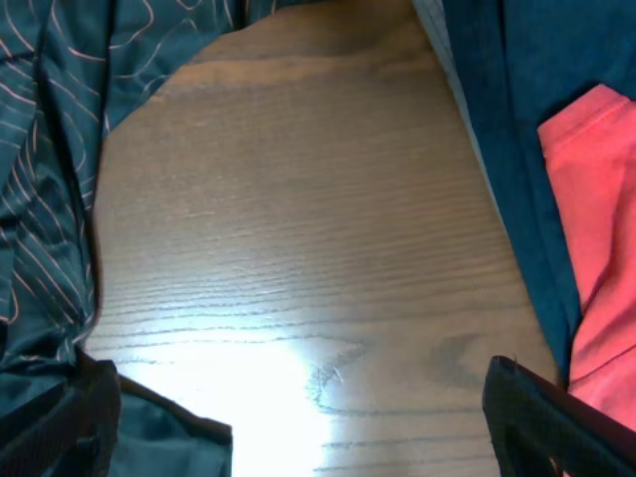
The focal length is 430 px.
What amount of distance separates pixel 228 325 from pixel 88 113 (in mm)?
165

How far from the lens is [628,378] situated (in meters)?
0.268

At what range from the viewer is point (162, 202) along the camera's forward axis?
0.277 m

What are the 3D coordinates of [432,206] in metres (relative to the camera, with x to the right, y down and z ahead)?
(0.076, -0.022, 0.289)

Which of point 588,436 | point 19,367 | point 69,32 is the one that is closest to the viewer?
point 588,436

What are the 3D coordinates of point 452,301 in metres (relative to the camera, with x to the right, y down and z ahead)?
(0.091, 0.043, 0.297)

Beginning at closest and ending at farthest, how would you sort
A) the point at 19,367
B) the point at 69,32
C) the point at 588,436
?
the point at 588,436 < the point at 69,32 < the point at 19,367

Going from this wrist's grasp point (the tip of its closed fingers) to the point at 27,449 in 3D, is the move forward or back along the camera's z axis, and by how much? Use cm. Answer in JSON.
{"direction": "back", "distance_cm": 2.1}

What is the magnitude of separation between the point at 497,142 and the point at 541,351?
148 mm

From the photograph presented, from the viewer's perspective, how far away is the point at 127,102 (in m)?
0.269

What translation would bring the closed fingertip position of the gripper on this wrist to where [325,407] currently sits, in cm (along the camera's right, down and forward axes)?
(1.0, 8.3, 20.4)

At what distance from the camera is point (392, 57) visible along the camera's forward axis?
27.6 centimetres

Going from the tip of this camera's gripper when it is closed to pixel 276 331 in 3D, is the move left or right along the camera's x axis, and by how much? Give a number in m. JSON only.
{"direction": "left", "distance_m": 0.024}

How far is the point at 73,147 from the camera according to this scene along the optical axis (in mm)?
269

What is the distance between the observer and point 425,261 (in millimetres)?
292

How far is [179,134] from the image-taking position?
273 mm

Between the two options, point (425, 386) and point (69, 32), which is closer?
point (69, 32)

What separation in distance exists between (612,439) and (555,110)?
256 millimetres

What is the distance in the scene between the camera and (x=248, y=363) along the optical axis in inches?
11.49

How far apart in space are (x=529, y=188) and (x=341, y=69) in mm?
143

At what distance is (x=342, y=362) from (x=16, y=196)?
24.3 cm

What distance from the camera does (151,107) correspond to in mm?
270

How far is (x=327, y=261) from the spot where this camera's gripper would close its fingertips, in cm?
19.5

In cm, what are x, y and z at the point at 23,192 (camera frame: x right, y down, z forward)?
(-19.2, -3.0, 27.0)

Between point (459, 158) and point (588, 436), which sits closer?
point (588, 436)

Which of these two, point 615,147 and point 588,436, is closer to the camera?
point 588,436

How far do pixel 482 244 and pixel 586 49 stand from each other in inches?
5.20
